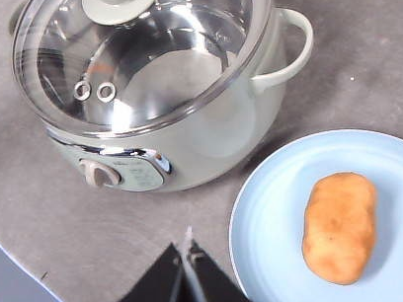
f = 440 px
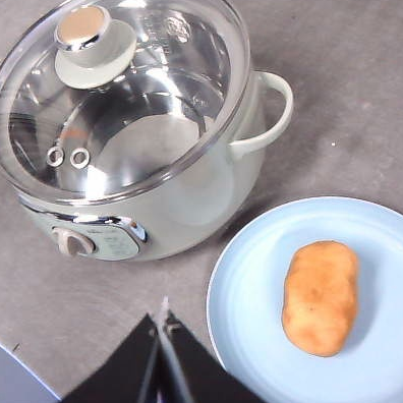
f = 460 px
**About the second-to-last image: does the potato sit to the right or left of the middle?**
right

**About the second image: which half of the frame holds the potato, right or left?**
right

